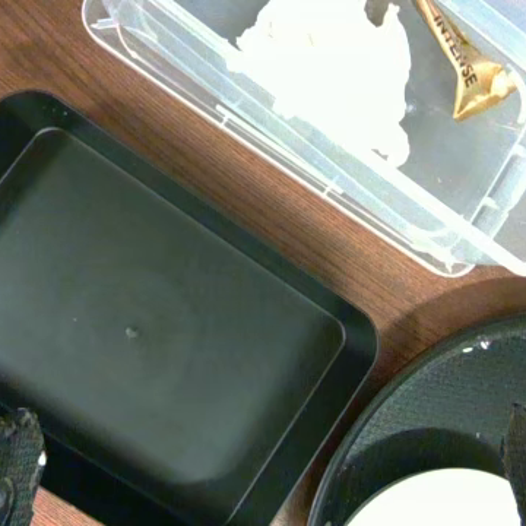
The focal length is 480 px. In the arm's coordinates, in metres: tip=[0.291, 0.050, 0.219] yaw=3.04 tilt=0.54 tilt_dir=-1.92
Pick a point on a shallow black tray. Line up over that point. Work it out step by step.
Shallow black tray: at (117, 329)
Spot straight below the gripper: (227, 336)
Gap right in the image: about -0.072 m
Gap up in the image: about 0.005 m
Image right, in the arm's axes = (cos(yaw), sin(yaw)) = (cos(3.04), sin(3.04)) = (-0.995, 0.101)
Image up, in the arm's axes = (-sin(yaw), cos(yaw)) = (-0.101, -0.995)
Move = gap right * image right + gap up * image up = -0.072 * (-0.995, 0.101) + 0.005 * (-0.101, -0.995) = (0.071, -0.012) m
New position = tip + move = (0.291, 0.050) + (0.071, -0.012) = (0.362, 0.038) m
Length of the move = sqrt(0.071^2 + (-0.012)^2) = 0.072 m
Lined up before moving (within 0.02 m)? 0.072 >= 0.02, so no
